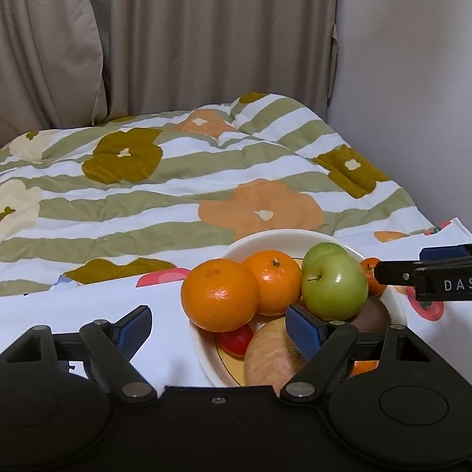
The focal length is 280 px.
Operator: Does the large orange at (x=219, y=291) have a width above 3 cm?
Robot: yes
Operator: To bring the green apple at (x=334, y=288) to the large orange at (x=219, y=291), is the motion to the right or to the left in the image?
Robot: left
